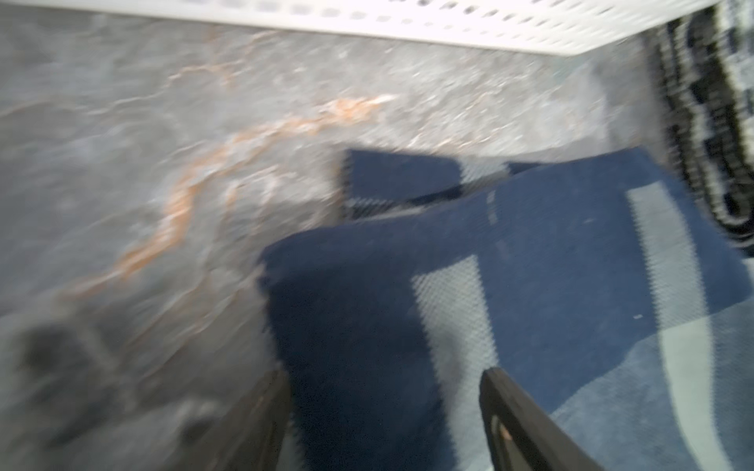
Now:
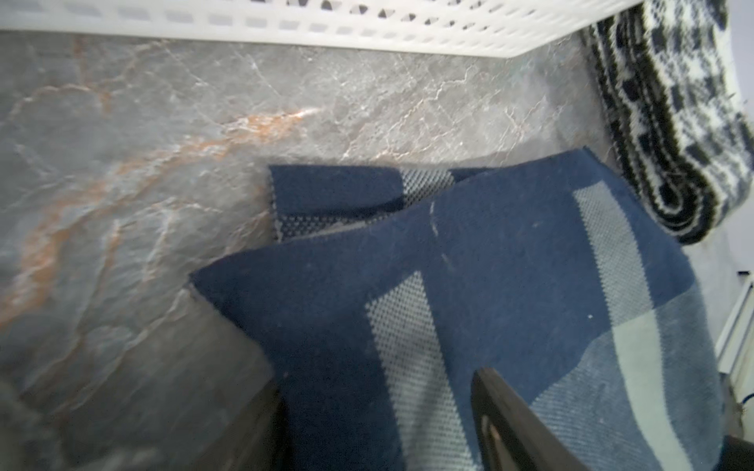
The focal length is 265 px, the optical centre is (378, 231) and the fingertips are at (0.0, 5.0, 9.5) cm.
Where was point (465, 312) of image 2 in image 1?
[515, 298]
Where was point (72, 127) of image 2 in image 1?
[205, 101]
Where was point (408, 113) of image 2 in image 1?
[471, 105]
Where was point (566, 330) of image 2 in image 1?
[613, 327]
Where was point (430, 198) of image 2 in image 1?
[487, 188]
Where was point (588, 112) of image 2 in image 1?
[646, 114]
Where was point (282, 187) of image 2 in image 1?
[357, 169]
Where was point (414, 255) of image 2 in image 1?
[469, 240]
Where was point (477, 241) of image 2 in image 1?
[533, 229]
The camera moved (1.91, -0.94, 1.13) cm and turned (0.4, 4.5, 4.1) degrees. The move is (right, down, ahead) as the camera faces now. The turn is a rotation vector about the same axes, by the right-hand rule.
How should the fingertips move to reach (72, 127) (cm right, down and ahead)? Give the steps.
Match in image 1: (205, 101)
Lens distortion: small
Corrected for the turn = (205, 101) rotated by (-0.4, -4.5, -4.1) degrees = (165, 110)
Shift in x = 165 - 72 = 93 px
Pixels from centre = 165 - 378 = -213 px
Depth = (focal length * move right - pixels from centre * move ahead) / shift = (265 * 1.91 - (-213) * 1.13) / 93 = (506.15 - (-240.69)) / 93 = 746.84 / 93 = 8.0 cm
Right of the camera ~ -9.3 cm
Down from the camera ~ -3.0 cm
Offset = (right, down, depth) - fingertips = (-9.3, -3.0, 8.0) - (0.0, 5.0, 9.5) = (-9.3, -8.0, -1.5) cm
Would the fingertips close on that exact spot? no
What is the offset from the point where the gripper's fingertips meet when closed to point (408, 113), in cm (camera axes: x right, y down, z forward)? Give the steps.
Match in image 1: (471, 105)
Lens distortion: small
Corrected for the turn = (471, 105) rotated by (-0.4, -4.5, -4.1) degrees = (439, 105)
Shift in x = 439 - 408 = 31 px
Pixels from centre = 439 - 378 = 61 px
Depth = (focal length * move right - pixels from centre * move ahead) / shift = (265 * 1.91 - 61 * 1.13) / 31 = (506.15 - 68.93) / 31 = 437.22 / 31 = 14.1 cm
Right of the camera ~ 1.6 cm
Down from the camera ~ -5.9 cm
Offset = (right, down, depth) - fingertips = (1.6, -5.9, 14.1) - (0.0, 5.0, 9.5) = (1.6, -10.9, 4.6) cm
Would the fingertips close on that exact spot? no
